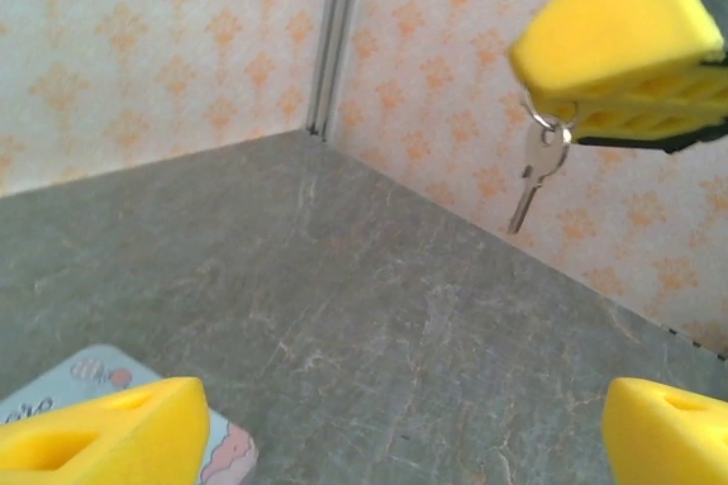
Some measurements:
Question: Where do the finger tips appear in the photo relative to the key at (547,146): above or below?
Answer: In the photo, the finger tips are below the key at (547,146).

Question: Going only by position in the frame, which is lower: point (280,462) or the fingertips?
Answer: In the frame, point (280,462) appears lower than the fingertips.

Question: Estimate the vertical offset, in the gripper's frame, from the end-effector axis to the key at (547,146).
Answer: Go 4 cm up.

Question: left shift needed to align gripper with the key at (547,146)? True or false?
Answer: False

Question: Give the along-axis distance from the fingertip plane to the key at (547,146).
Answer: About 4 cm, forward only.

